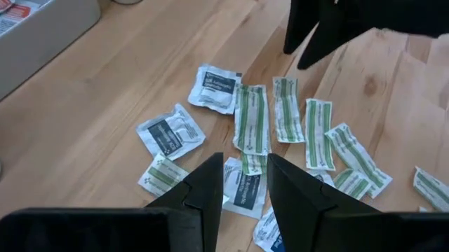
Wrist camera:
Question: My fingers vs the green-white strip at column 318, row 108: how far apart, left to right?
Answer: right by 4.1 in

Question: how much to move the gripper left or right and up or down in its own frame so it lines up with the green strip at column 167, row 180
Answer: left by 2.6 in and down by 2.6 in

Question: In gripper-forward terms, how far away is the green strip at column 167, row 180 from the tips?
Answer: 3.5 in

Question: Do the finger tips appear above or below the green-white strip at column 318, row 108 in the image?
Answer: below

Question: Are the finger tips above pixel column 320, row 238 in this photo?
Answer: yes

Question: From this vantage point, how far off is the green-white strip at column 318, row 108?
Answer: 10.9 in

